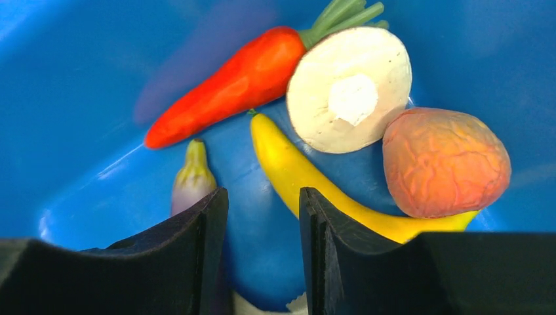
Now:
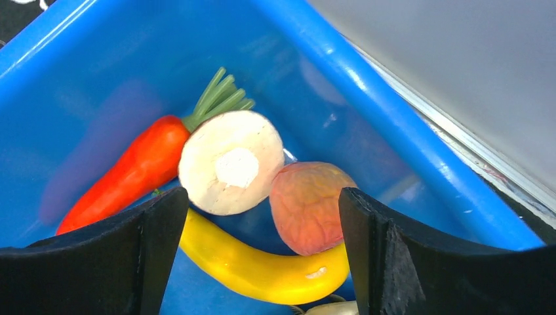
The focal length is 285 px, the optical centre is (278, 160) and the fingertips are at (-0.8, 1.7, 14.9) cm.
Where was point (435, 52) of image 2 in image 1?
out of view
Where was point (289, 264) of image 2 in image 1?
[387, 223]
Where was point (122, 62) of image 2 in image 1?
out of view
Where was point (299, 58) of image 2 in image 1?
out of view
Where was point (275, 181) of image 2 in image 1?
[396, 123]
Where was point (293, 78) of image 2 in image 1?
out of view
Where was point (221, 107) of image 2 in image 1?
[351, 22]
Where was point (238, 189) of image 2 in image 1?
[346, 125]
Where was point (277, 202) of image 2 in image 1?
[397, 146]
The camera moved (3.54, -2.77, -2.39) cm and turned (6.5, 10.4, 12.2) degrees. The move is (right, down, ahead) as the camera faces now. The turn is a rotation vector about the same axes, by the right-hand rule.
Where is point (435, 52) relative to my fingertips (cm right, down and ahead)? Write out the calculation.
Match in image 1: out of view, so can't triangulate
Depth ≈ 22.7 cm
Right of the camera = (x − centre x) × depth ÷ focal length = (435 − 278) × 22.7 ÷ 285 = 12.5 cm
Down from the camera = (y − centre y) × depth ÷ focal length = (52 − 160) × 22.7 ÷ 285 = -8.6 cm
From the fingertips = (right, down, depth) − fingertips = (12.5, -8.6, 22.7) − (-0.8, 1.7, 14.9) = (13.3, -10.3, 7.8) cm
Would closing now pinch that exact spot? no
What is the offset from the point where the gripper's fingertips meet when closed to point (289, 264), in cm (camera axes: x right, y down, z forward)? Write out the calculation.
Match in image 1: (387, 223)
Lens distortion: small
With the camera's turn undone = (387, 223) rotated by (-6.5, -10.4, -12.2) degrees = (347, 235)
Shift in x = 347 − 289 = 58 px
Pixels from centre = 347 − 278 = 69 px
Depth = (focal length × move right − pixels from centre × move ahead) ÷ shift = (285 × 3.54 − 69 × (-2.39)) ÷ 58 = (1008.9 − (-164.91)) ÷ 58 = 1173.81 ÷ 58 = 20.2 cm
Right of the camera = (x − centre x) × depth ÷ focal length = (289 − 278) × 20.2 ÷ 285 = 0.8 cm
Down from the camera = (y − centre y) × depth ÷ focal length = (264 − 160) × 20.2 ÷ 285 = 7.4 cm
From the fingertips = (right, down, depth) − fingertips = (0.8, 7.4, 20.2) − (-0.8, 1.7, 14.9) = (1.6, 5.7, 5.3) cm
Would closing now pinch that exact spot? no
